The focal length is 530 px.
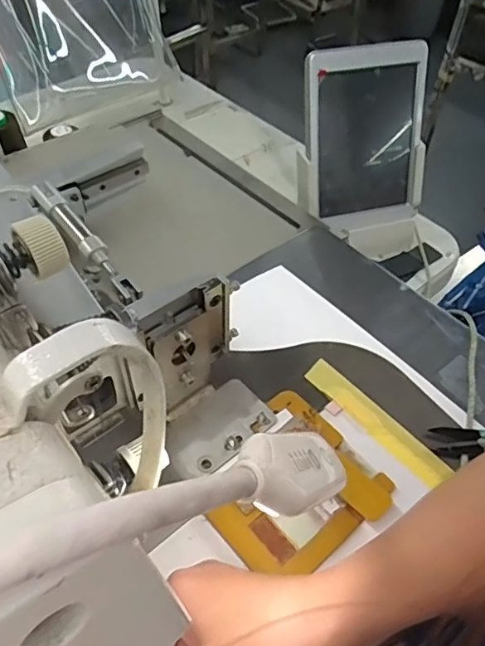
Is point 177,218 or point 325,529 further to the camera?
point 177,218

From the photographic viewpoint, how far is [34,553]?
88 mm

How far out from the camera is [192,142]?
2.239ft

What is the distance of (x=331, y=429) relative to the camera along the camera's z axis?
401mm

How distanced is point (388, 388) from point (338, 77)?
36.2cm

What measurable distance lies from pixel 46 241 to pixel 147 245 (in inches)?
16.18

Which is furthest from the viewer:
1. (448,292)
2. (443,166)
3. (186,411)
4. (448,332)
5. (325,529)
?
(443,166)

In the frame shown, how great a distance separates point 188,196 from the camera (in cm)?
60.6

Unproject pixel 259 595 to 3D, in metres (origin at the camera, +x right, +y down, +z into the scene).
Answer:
(0.008, 0.132, 0.257)

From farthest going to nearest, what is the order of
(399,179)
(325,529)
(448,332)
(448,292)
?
(448,292) → (399,179) → (448,332) → (325,529)

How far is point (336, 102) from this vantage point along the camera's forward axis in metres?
0.614

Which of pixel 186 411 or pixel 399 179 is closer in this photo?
pixel 186 411

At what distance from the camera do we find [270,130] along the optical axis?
35.90 inches

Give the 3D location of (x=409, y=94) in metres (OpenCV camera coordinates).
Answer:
(0.195, -0.266, 0.621)

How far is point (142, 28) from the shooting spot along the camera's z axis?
2.793ft

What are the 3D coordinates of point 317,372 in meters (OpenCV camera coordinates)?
(0.062, 0.041, 0.440)

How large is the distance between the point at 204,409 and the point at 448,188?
70.10 inches

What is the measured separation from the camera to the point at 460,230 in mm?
1994

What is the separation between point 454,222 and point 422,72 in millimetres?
1485

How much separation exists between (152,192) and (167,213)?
0.107ft

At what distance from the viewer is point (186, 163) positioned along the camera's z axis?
64.6cm

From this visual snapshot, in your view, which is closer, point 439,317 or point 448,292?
point 439,317

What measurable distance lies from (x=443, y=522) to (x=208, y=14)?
5.357ft
